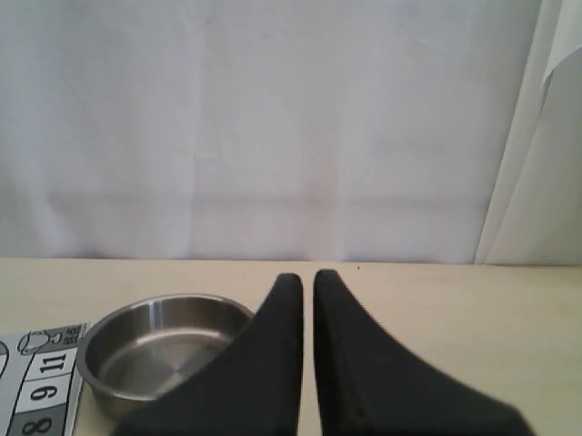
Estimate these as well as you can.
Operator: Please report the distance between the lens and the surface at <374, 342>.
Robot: 79 mm
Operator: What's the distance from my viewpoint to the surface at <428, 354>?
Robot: 516 mm
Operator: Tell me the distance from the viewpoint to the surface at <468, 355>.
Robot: 519 mm
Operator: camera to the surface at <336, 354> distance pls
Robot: 76 mm
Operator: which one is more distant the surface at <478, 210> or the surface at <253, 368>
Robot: the surface at <478, 210>
